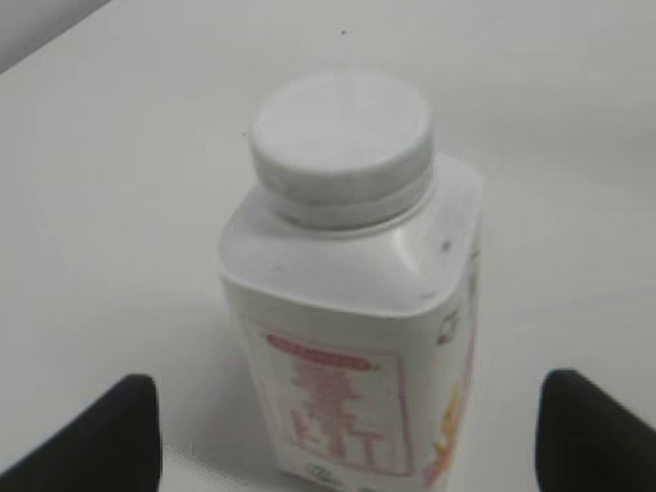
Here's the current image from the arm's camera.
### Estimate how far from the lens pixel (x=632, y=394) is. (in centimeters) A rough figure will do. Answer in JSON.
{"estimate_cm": 22}

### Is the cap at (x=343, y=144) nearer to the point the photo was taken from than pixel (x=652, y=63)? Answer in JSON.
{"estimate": true}

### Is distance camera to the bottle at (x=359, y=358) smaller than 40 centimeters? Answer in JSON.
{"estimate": true}

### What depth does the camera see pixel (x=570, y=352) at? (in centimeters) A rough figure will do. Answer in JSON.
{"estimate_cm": 24}

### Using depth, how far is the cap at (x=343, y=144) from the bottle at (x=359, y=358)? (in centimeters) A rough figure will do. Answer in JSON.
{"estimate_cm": 5}

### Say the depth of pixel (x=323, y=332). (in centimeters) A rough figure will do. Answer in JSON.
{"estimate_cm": 14}

